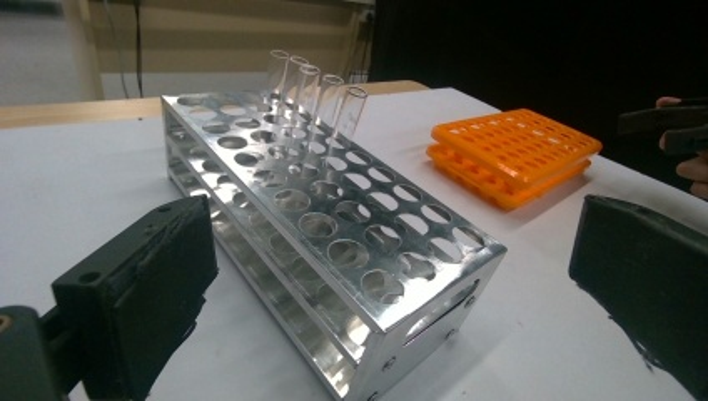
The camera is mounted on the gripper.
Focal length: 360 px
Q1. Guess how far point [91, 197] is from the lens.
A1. 27.2 centimetres

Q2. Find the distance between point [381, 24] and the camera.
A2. 150.7 centimetres

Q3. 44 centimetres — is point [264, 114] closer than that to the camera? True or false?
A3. true

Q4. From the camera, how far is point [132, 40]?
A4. 132.2 centimetres

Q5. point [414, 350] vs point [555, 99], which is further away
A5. point [555, 99]

